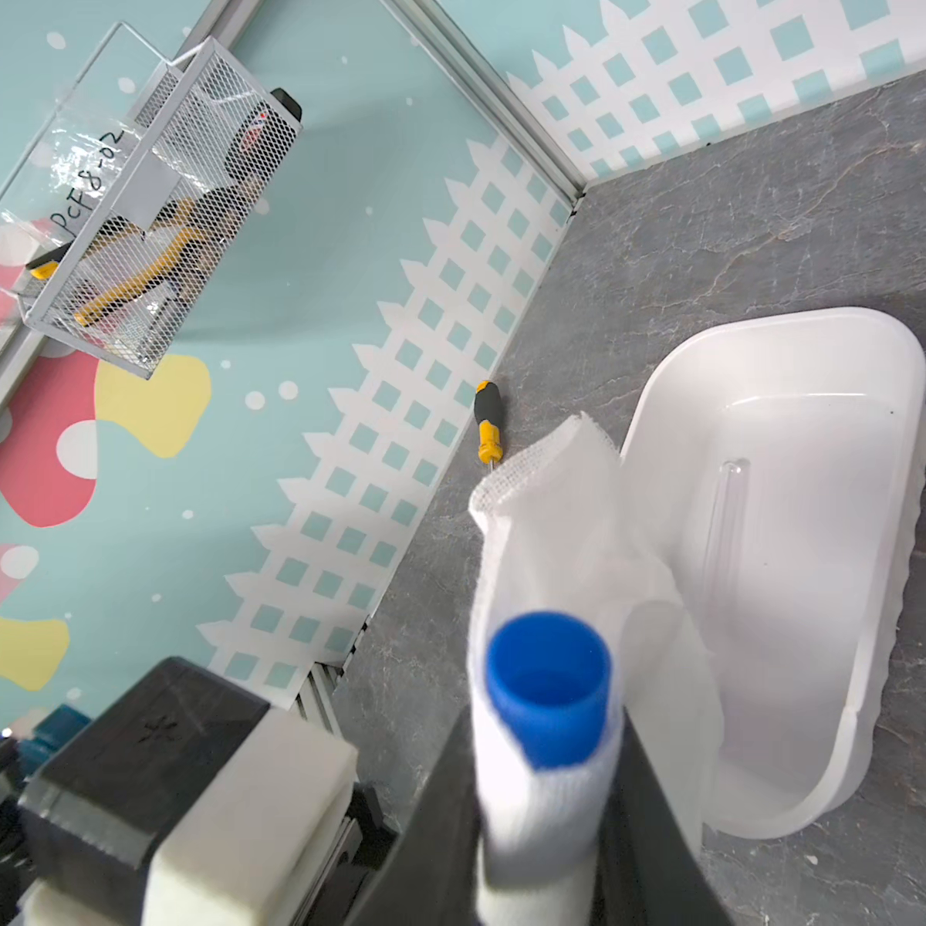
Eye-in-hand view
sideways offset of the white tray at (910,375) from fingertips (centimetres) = 17 to the right
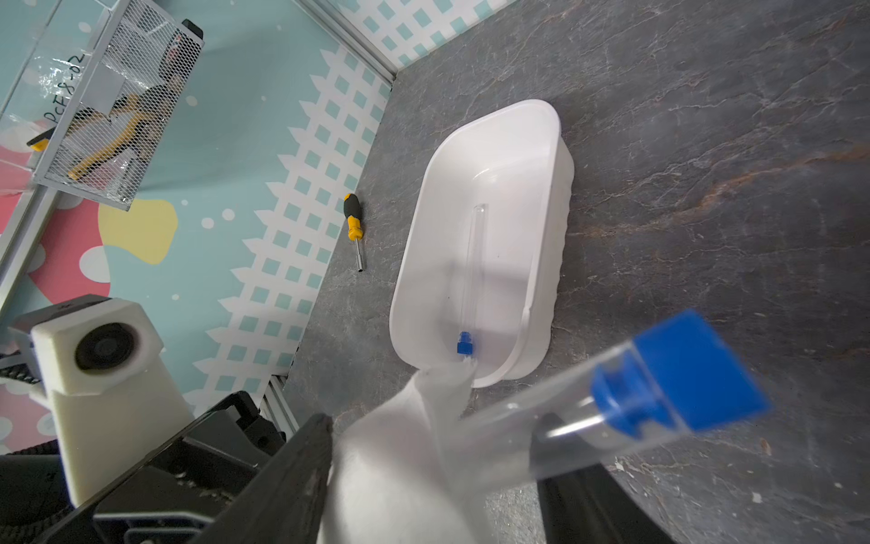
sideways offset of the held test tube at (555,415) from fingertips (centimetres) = 3 to the right
